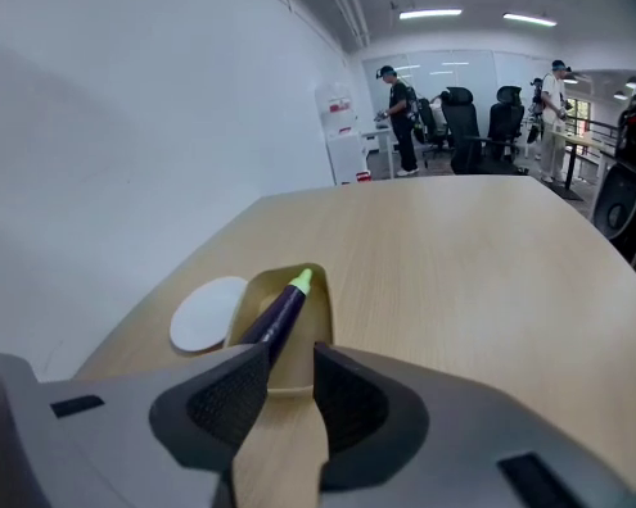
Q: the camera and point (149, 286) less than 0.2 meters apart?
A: no
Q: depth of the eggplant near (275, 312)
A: 0.21 meters
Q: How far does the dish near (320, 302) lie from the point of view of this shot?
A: 0.26 meters
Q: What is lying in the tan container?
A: A dark purple eggplant with a light green end is lying in it.
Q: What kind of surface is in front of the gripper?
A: A light wood-look tabletop
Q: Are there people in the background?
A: Yes, there are people standing in the background.
